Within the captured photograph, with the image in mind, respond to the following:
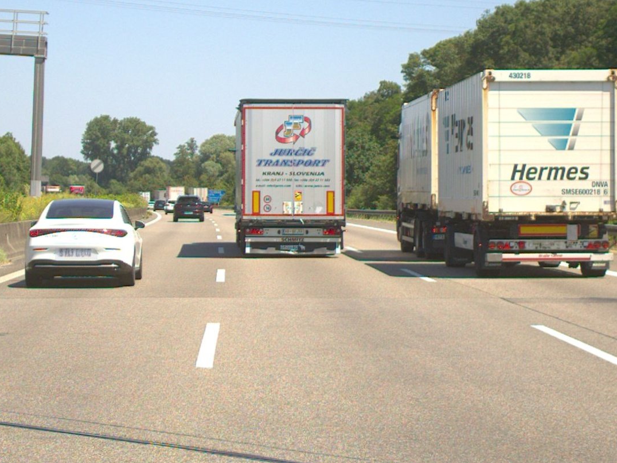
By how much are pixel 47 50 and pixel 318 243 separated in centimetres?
2983

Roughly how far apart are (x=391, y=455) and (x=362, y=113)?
35.8 m

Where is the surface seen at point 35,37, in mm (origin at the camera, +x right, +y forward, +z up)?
(-10377, 74443, 7327)

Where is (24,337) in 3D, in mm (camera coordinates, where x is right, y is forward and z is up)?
(-2938, 20276, -1084)

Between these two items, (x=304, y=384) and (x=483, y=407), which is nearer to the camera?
(x=483, y=407)

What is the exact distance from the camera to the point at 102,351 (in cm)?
1840

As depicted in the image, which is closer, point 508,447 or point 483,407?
point 508,447

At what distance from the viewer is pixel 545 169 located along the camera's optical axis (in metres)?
35.0

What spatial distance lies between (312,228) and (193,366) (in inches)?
1195

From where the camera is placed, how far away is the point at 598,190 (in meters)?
35.1

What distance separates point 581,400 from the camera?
14.5m

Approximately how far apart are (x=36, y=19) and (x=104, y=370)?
198 ft

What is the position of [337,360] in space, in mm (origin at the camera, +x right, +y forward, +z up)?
(261, 17603, -1143)

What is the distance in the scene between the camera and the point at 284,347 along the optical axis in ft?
61.8

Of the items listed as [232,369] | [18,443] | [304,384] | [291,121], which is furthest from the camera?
[291,121]

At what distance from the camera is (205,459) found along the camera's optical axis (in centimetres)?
1105

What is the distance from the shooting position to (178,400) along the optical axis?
14080 millimetres

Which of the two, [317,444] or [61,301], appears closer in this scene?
[317,444]

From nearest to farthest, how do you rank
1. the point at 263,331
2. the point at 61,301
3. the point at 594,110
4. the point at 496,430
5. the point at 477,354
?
the point at 496,430
the point at 477,354
the point at 263,331
the point at 61,301
the point at 594,110

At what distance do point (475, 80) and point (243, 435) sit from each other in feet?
92.1

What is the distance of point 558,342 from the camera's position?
66.1 feet

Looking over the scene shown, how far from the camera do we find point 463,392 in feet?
49.2

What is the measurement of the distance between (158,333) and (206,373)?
4.20 metres
